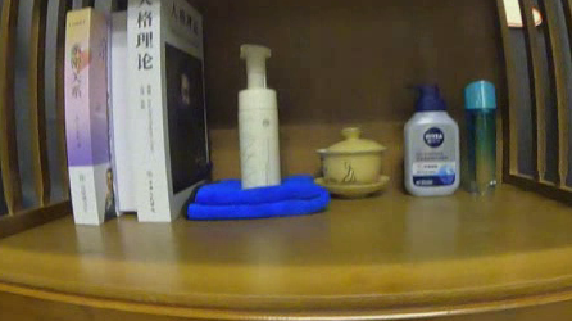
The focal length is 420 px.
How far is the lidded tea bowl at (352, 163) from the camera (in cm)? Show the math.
Actual size ~ 7.1 cm
Opposite edges: (321, 164), (385, 161)
Size in the image = sqrt((385 - 321)**2 + (164 - 161)**2) = 64 px
Distance from the camera = focal length * actual size / size in the image = 420 * 7.1 / 64 = 46.6 cm
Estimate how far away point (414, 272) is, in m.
0.23
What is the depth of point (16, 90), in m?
0.34
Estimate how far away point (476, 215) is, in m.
0.34
